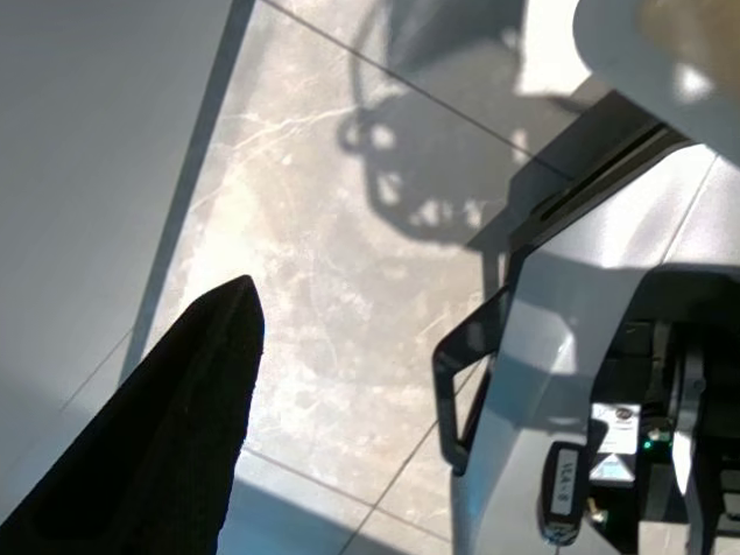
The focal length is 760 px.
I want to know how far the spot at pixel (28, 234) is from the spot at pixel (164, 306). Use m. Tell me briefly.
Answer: They're about 0.493 m apart.
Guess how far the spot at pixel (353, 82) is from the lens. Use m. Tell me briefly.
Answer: That's 0.816 m.
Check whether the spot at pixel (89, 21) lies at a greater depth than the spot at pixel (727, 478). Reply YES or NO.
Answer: NO
